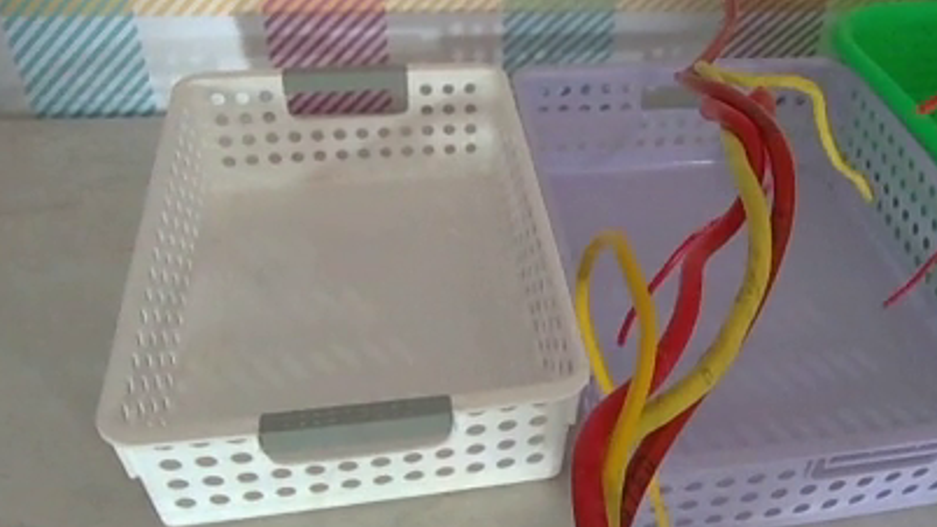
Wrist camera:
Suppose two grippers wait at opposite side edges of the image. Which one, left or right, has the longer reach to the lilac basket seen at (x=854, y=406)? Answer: left
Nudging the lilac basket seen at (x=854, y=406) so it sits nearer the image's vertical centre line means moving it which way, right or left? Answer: left
